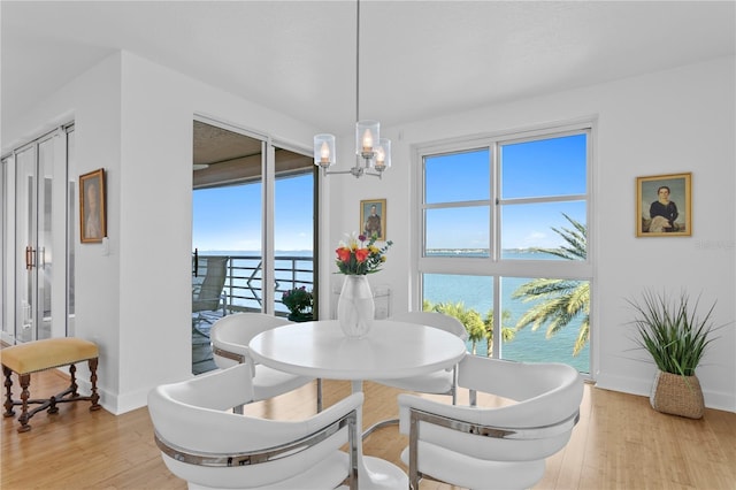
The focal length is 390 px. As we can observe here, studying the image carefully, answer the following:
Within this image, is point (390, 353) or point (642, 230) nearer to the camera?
point (390, 353)

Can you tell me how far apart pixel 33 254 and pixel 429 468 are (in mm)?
5137

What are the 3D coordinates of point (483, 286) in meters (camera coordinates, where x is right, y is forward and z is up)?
(1.26, 4.23, -0.46)

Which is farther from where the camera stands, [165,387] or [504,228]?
[504,228]

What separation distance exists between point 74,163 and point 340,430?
3.89 m

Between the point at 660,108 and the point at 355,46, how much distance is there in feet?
8.46

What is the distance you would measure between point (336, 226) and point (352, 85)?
6.33ft

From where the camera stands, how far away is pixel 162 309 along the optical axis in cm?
315

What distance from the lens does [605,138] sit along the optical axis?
3.48 metres

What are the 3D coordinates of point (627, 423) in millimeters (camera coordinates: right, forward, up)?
(1825, 2736, -1258)

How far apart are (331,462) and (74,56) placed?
3.51m

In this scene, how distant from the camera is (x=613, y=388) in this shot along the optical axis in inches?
134

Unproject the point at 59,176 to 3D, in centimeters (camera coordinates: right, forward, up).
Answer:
(-307, 387, 68)

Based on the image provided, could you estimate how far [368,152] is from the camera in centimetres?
208

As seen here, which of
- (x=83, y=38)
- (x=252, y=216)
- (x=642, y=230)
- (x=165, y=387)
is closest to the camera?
(x=165, y=387)

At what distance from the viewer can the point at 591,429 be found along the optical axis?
265 cm

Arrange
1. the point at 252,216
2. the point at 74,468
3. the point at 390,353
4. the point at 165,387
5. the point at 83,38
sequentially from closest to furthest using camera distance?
the point at 165,387 < the point at 390,353 < the point at 74,468 < the point at 83,38 < the point at 252,216

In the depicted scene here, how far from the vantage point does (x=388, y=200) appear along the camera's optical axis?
184 inches

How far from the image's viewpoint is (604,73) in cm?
326

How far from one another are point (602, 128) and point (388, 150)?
2284 millimetres

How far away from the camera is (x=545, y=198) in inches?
154

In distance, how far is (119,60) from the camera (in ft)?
9.53

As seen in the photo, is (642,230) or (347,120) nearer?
(642,230)
